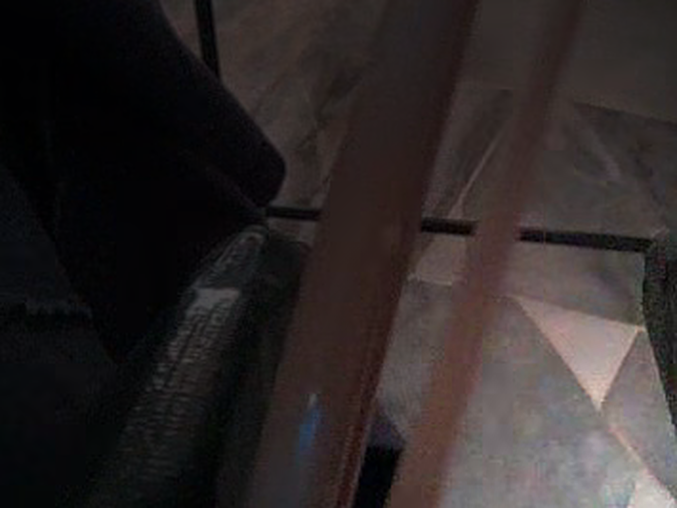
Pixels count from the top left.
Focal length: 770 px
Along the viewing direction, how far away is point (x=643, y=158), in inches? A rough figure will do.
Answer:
35
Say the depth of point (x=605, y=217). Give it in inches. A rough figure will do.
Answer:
33
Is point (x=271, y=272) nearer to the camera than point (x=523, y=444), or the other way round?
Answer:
point (x=271, y=272)
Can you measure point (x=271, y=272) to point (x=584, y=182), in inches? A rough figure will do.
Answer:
33
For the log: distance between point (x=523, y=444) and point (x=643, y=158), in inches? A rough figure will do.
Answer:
15
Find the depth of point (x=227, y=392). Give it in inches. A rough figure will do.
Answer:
3
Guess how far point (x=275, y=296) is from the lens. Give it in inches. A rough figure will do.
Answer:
3
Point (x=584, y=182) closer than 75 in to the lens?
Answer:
yes
